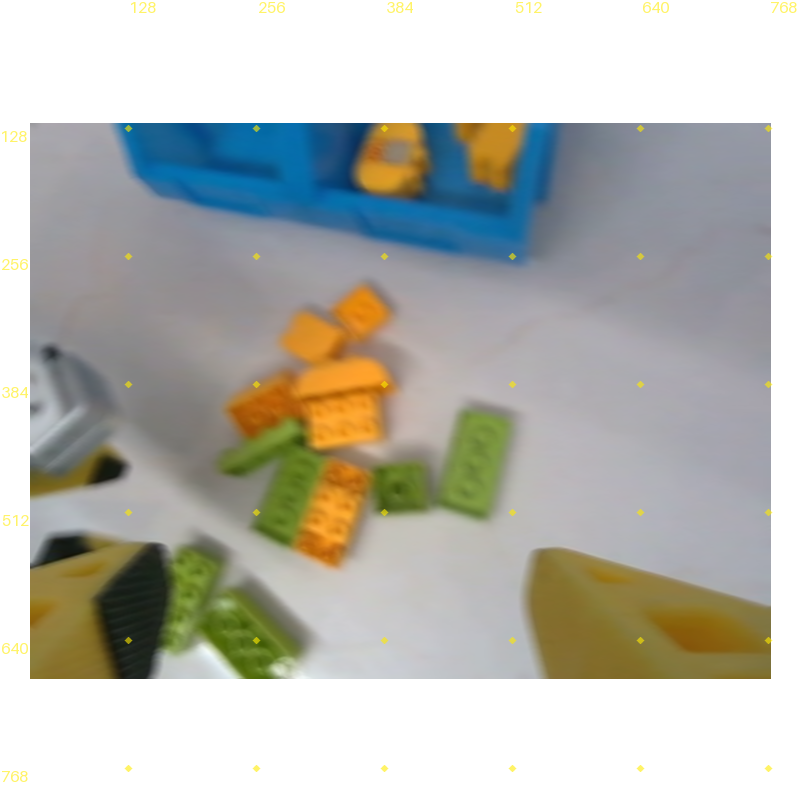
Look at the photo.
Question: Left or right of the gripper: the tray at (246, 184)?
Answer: left

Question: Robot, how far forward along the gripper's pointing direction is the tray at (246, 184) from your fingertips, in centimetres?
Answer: 33.2

